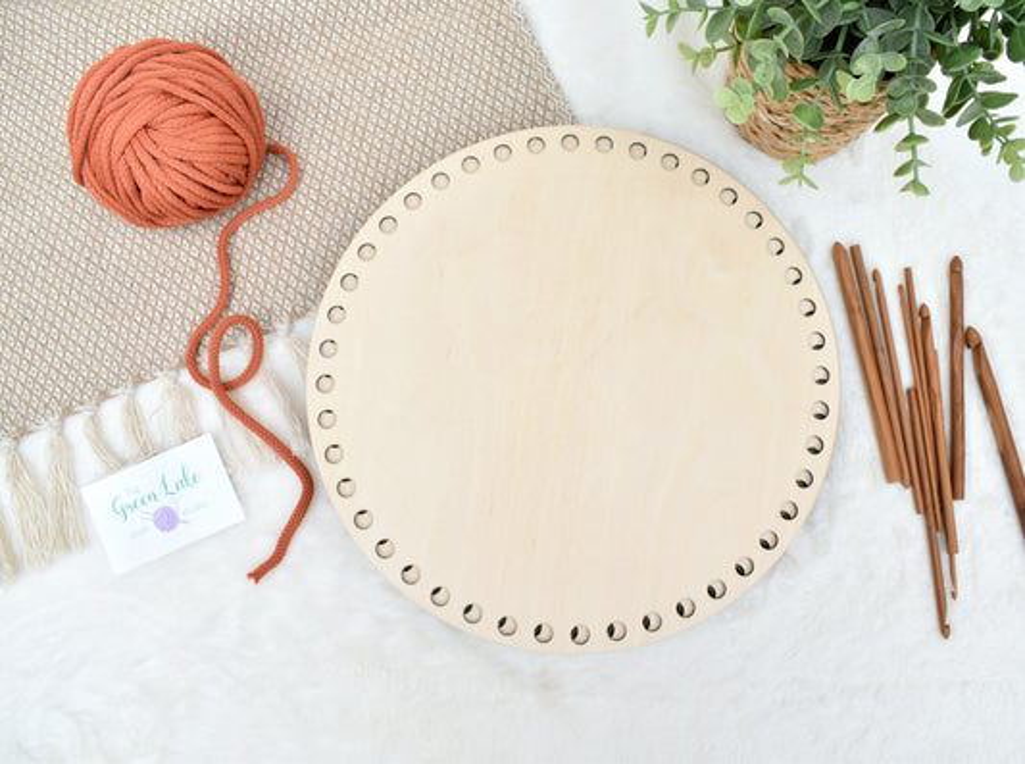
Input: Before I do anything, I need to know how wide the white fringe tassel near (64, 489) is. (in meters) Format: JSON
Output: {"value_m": 0.020}
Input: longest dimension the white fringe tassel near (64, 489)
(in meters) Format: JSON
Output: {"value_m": 0.083}
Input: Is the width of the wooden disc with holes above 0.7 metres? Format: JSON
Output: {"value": false}
